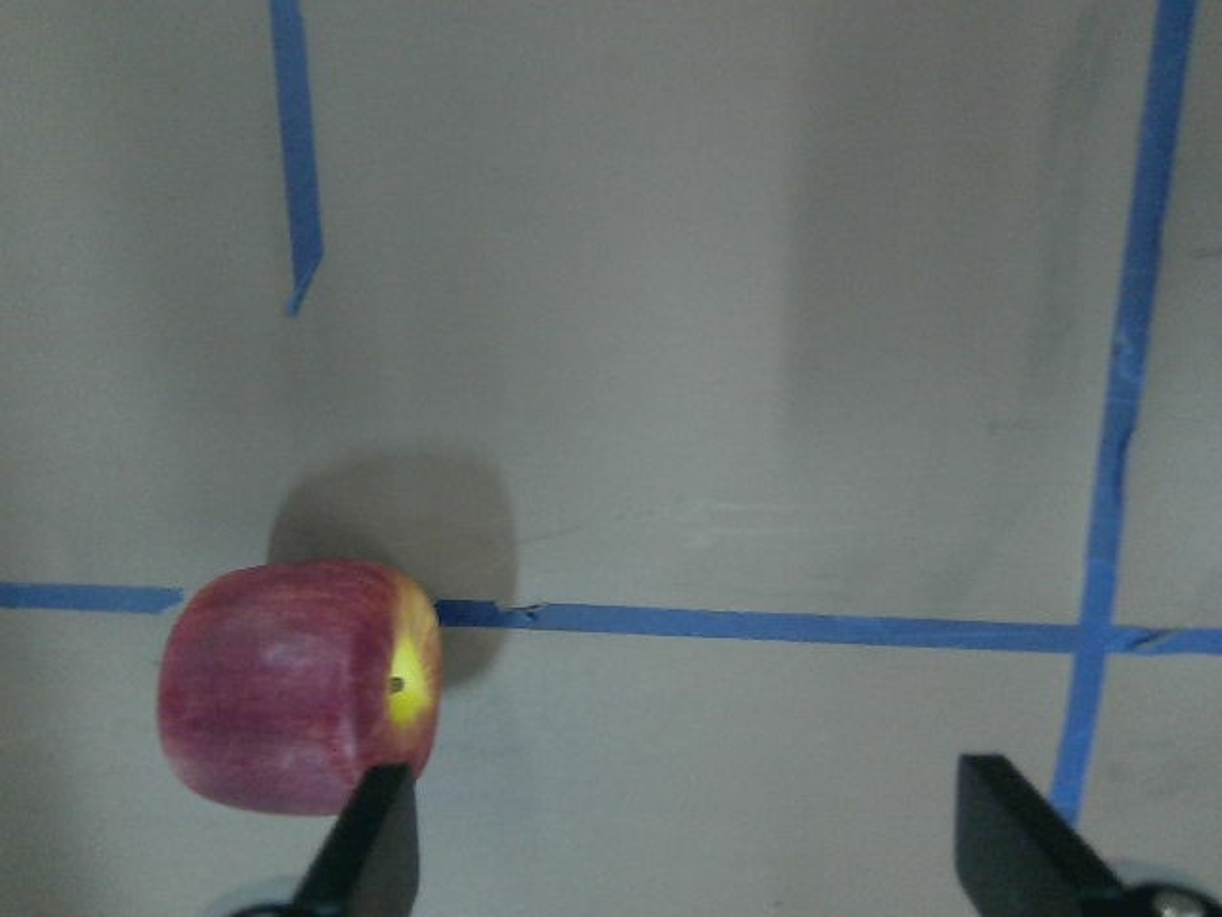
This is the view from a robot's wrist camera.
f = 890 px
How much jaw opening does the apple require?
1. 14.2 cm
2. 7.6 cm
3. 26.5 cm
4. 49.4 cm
2.
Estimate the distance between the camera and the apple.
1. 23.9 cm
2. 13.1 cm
1.
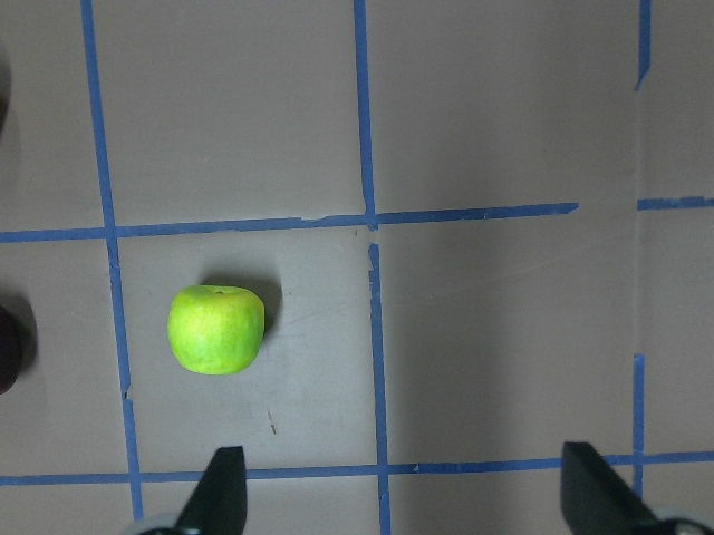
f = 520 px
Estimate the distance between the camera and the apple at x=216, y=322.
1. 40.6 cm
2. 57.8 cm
1.
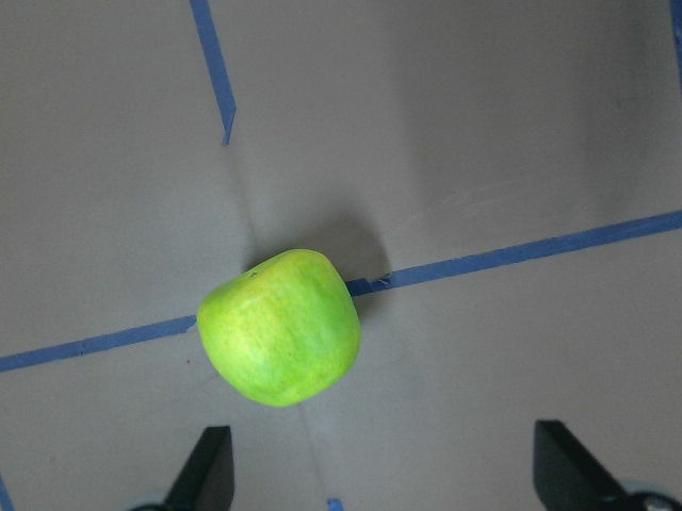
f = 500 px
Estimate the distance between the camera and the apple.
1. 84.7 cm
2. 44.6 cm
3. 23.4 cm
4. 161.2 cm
3.
